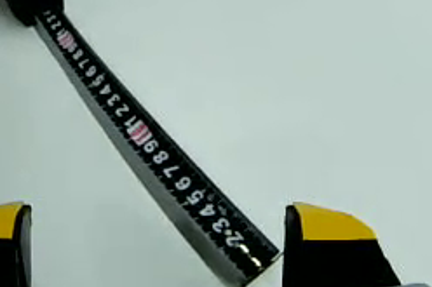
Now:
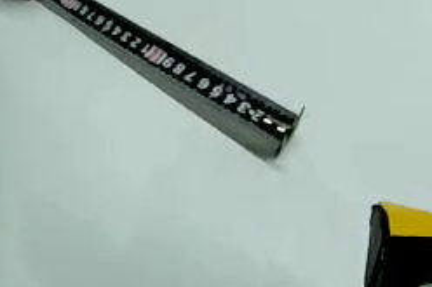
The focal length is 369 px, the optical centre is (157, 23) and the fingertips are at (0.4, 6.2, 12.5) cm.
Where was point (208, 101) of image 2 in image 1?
[181, 208]
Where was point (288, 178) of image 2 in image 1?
out of view
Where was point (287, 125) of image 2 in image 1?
[265, 258]
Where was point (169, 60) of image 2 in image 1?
[153, 143]
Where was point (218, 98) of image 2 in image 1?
[195, 206]
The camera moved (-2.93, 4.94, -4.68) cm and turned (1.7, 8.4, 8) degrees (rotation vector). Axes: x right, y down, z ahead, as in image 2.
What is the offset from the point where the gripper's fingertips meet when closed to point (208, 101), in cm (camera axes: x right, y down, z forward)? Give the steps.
Match in image 1: (181, 208)
Lens distortion: too large to triangulate
Estimated depth ≈ 21.3 cm
Right of the camera = (x - centre x) * depth / focal length = (208 - 157) * 21.3 / 369 = 2.9 cm
Down from the camera = (y - centre y) * depth / focal length = (101 - 23) * 21.3 / 369 = 4.5 cm
Offset = (right, down, depth) - fingertips = (2.9, 4.5, 21.3) - (0.4, 6.2, 12.5) = (2.5, -1.7, 8.8) cm
Between the fingers? no
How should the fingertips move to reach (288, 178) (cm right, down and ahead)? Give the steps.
Match in image 1: out of view, so can't triangulate
Estimated depth ≈ 18.0 cm
Right of the camera ≈ 7.1 cm
Down from the camera ≈ 8.4 cm
Offset = (right, down, depth) - fingertips = (7.1, 8.4, 18.0) - (0.4, 6.2, 12.5) = (6.7, 2.2, 5.5) cm
Between the fingers? no
